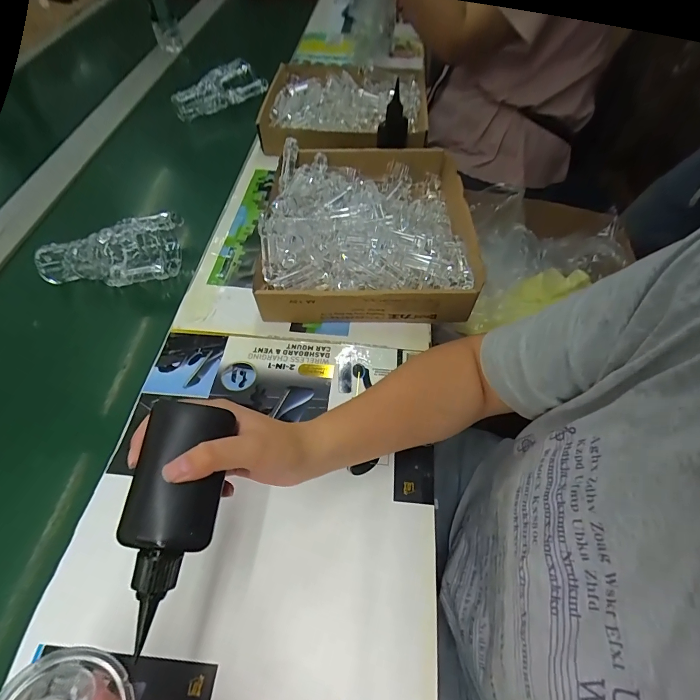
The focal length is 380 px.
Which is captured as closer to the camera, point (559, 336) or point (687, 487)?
point (687, 487)

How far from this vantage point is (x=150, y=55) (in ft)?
3.44

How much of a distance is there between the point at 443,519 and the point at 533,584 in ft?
0.74

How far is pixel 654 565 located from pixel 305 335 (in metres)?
0.39

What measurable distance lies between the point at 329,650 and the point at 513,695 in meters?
0.15

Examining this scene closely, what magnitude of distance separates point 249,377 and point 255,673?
27.7cm

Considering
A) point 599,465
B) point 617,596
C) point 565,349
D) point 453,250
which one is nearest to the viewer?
point 617,596

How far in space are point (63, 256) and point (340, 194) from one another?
0.40 metres

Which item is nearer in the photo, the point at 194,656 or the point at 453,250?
the point at 194,656

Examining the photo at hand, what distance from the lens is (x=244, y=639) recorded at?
12.91 inches

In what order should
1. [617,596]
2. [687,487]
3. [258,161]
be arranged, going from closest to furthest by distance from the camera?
[687,487]
[617,596]
[258,161]

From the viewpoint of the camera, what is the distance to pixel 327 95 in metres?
0.83

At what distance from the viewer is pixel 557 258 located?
2.438 feet

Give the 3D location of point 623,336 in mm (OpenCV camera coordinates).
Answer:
(181, -9, 253)

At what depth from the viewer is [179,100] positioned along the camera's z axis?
2.584ft

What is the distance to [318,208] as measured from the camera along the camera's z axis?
1.805 feet

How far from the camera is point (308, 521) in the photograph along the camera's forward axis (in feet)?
1.26

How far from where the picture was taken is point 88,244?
52.0 centimetres

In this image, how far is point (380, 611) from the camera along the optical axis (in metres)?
0.35

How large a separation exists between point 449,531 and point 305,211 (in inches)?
18.89

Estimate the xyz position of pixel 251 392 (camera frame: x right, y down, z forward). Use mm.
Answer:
(-115, 50, 443)

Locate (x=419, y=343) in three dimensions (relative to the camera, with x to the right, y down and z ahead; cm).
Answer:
(9.0, -0.8, 48.9)

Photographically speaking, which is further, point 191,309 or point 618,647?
point 191,309
